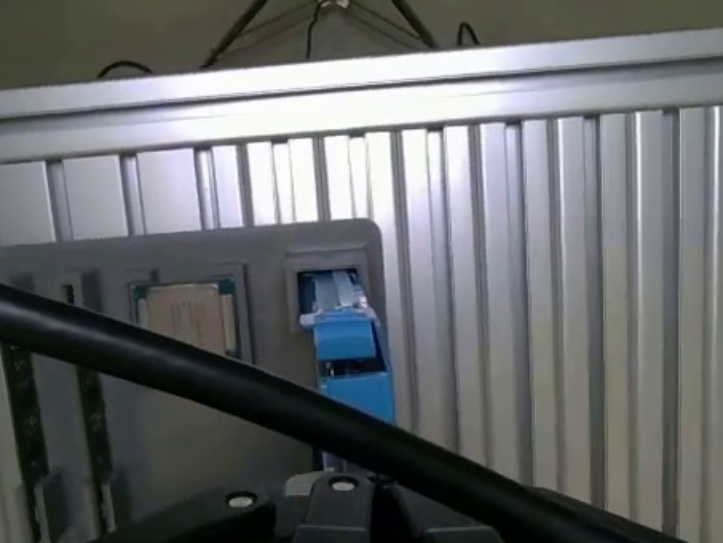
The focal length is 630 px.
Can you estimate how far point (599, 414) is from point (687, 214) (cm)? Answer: 11.6 centimeters
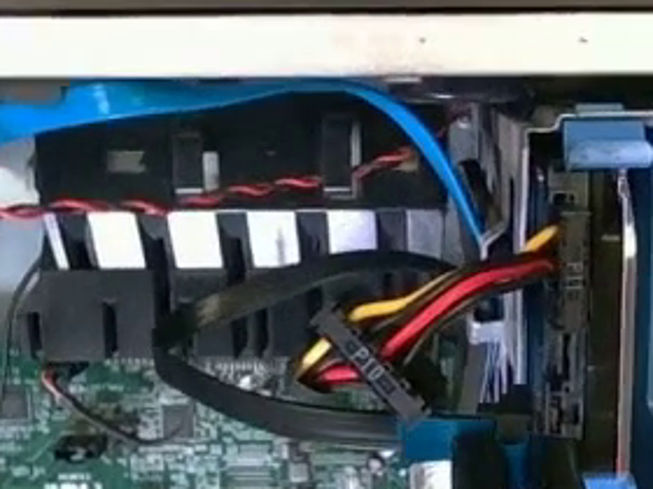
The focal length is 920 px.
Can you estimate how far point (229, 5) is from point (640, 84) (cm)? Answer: 8.0 centimeters
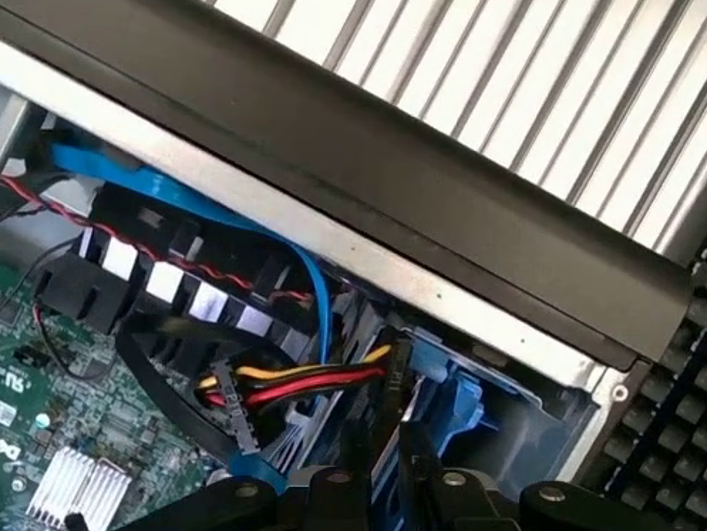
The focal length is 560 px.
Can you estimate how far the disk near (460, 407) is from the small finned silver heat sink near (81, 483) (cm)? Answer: 23.0 centimeters
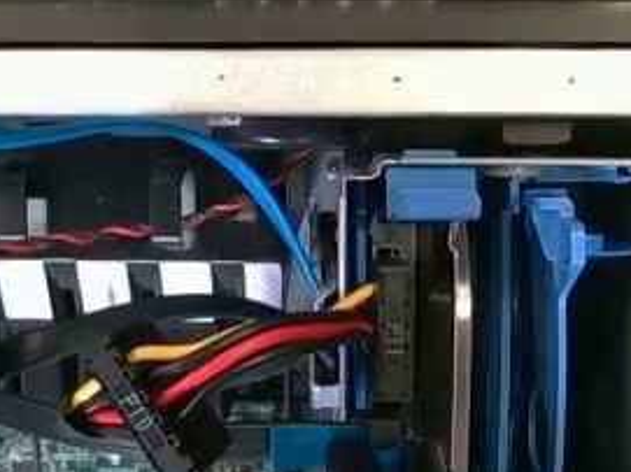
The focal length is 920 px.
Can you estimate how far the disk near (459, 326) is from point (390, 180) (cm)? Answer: 3.2 centimeters
